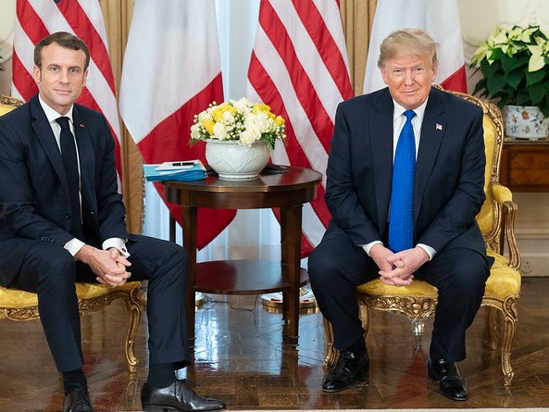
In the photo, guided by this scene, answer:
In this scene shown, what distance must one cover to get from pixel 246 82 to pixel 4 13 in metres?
1.43

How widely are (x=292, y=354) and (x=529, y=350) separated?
106 centimetres

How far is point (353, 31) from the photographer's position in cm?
522

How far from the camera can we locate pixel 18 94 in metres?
4.79

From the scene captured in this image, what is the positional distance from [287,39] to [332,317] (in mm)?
1758

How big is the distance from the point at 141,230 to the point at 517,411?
256cm

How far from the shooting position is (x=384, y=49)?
3635mm

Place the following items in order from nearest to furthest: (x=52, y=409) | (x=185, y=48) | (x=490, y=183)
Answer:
(x=52, y=409)
(x=490, y=183)
(x=185, y=48)

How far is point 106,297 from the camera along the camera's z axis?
3.63m

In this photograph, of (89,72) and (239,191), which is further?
(89,72)

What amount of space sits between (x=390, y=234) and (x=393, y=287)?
23 centimetres

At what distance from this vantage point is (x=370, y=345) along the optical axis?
428 cm

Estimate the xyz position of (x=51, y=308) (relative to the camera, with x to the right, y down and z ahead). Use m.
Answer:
(-0.78, 0.36, 3.28)

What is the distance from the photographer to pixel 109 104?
483 cm

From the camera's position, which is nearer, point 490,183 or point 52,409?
point 52,409

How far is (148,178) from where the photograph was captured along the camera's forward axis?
4.05 m

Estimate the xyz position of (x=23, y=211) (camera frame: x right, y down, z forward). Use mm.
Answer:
(-918, 20, 3430)

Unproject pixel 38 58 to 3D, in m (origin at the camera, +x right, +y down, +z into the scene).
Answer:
(-0.88, -0.55, 3.51)

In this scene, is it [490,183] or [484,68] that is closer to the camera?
[490,183]

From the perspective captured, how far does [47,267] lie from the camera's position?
3.29m

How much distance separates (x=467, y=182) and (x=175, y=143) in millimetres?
1742

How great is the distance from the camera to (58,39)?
3.48 meters

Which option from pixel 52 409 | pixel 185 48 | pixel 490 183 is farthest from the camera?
pixel 185 48
